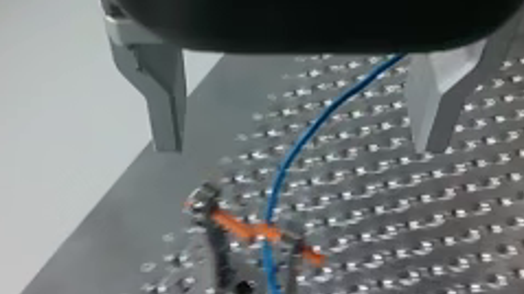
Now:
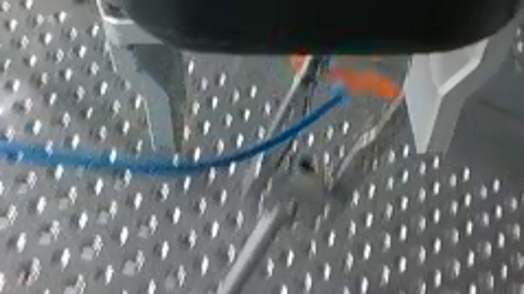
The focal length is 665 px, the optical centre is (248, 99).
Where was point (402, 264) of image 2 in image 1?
out of view
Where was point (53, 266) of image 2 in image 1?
out of view
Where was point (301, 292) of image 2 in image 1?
out of view
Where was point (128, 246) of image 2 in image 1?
out of view
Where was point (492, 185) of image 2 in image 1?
out of view
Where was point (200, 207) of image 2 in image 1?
out of view
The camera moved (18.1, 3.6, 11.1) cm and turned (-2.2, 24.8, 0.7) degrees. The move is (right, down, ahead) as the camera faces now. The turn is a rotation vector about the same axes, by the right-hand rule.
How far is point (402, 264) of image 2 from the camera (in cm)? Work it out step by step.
Same point in image 1: out of view, so can't triangulate
Depth ~ 34.7 cm
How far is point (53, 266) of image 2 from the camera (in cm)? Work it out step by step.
Same point in image 1: out of view, so can't triangulate
Depth ~ 28.8 cm
